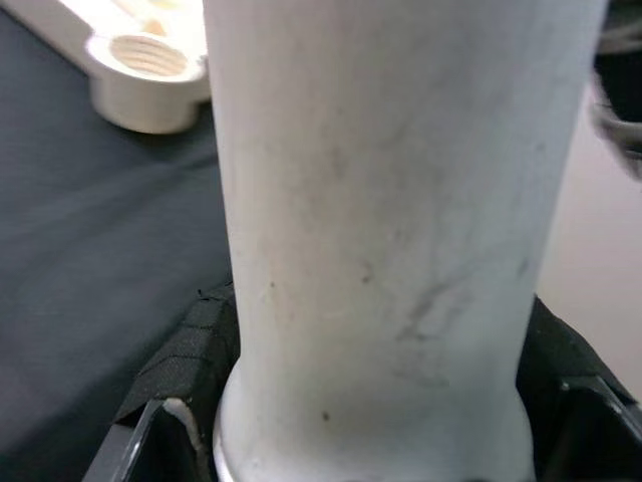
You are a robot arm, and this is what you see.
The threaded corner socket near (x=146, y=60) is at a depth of 24.1 cm.
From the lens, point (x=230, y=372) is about 7.3 cm away.
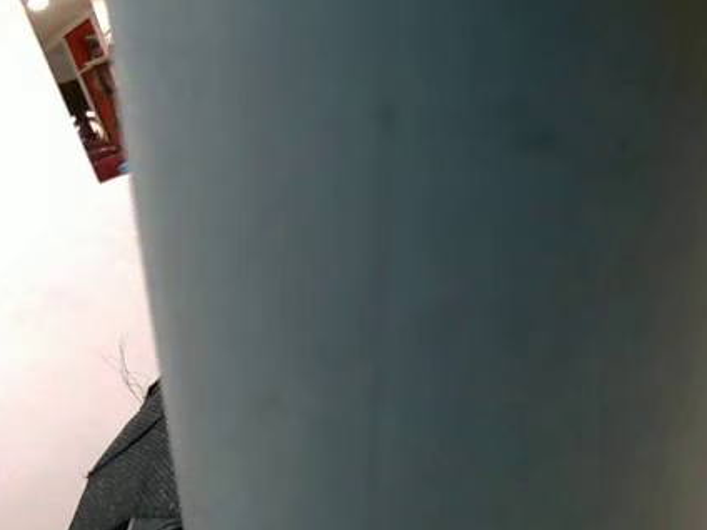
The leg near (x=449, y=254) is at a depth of 4.2 cm.
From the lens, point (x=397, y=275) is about 4.3 cm away.
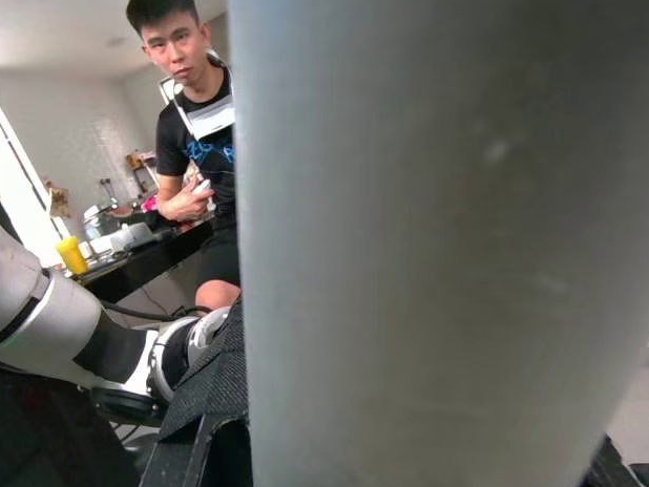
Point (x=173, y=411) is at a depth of 6.9 cm.
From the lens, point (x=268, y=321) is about 5.5 cm away.
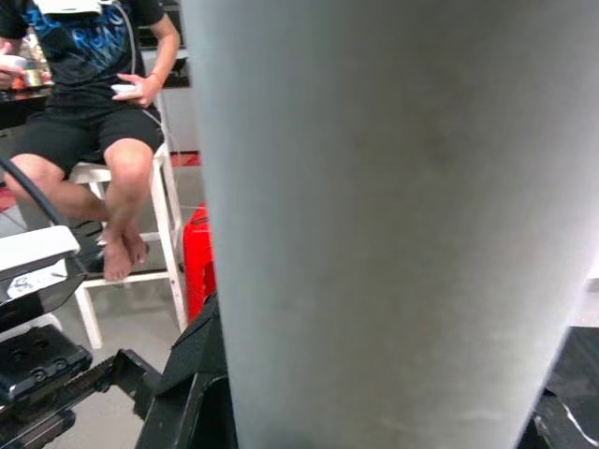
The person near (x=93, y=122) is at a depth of 111.7 cm.
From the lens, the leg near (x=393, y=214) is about 4.3 cm away.
